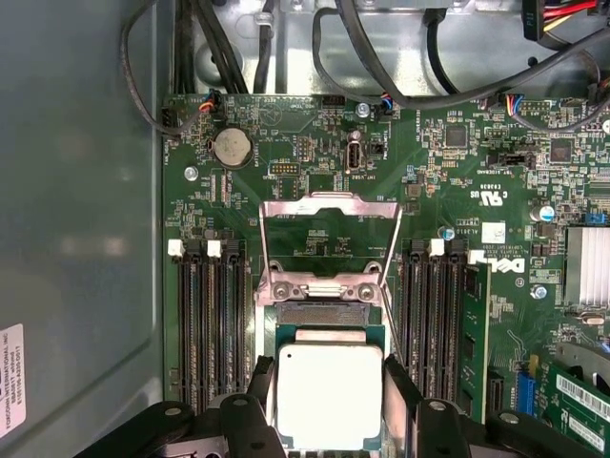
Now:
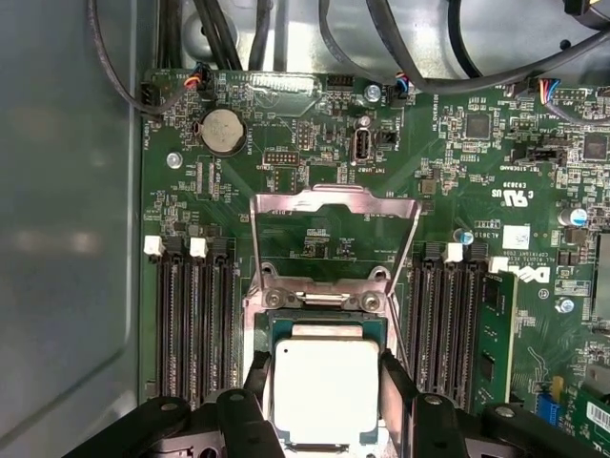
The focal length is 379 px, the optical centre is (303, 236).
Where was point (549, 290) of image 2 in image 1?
[524, 279]
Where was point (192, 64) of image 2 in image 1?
[204, 89]
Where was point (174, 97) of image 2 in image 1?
[191, 120]
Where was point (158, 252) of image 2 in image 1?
[180, 253]
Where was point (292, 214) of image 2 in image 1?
[294, 217]
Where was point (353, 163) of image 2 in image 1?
[347, 172]
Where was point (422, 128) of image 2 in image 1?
[407, 139]
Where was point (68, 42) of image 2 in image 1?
[106, 81]
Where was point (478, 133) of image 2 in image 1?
[457, 142]
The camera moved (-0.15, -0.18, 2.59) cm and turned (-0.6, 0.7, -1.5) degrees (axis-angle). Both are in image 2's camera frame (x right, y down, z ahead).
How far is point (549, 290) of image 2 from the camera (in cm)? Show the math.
Same point in image 1: (524, 279)
Lens distortion: small
Corrected for the turn = (524, 279) rotated by (0.6, -0.7, 1.5) degrees = (516, 280)
Disparity in x = 516 - 549 = -33 px
Pixels from centre = 516 - 303 = 213 px
Depth = (focal length * move right - pixels from centre * move ahead) / disparity = (379 * (-0.15) - 213 * 2.59) / (-33) = (-56.85 - 551.67) / (-33) = -608.52 / (-33) = 18.4 cm
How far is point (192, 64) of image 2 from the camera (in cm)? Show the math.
Same point in image 1: (204, 89)
Lens distortion: small
Corrected for the turn = (204, 89) rotated by (0.6, -0.7, 1.5) degrees = (203, 81)
Disparity in y = 81 - 64 = 17 px
Pixels from centre = 81 - 236 = -155 px
Depth = (focal length * move down - pixels from centre * move ahead) / disparity = (379 * (-0.18) - (-155) * 2.59) / 17 = (-68.22 - (-401.45)) / 17 = 333.23 / 17 = 19.6 cm
